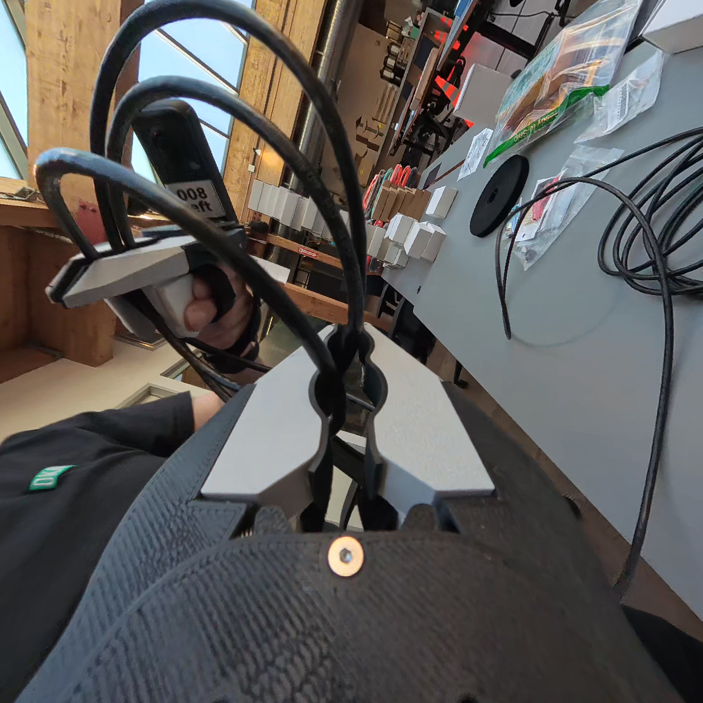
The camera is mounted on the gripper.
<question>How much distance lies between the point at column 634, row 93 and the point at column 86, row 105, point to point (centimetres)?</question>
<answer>approximately 306.6 centimetres</answer>
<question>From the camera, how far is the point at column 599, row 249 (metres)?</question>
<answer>approximately 0.397 metres</answer>
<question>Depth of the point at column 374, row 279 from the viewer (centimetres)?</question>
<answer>approximately 290.2 centimetres</answer>
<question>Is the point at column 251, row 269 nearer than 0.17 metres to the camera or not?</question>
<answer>yep</answer>
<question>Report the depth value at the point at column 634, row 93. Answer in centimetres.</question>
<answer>approximately 42.4 centimetres</answer>
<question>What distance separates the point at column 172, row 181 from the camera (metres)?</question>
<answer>approximately 0.237 metres</answer>
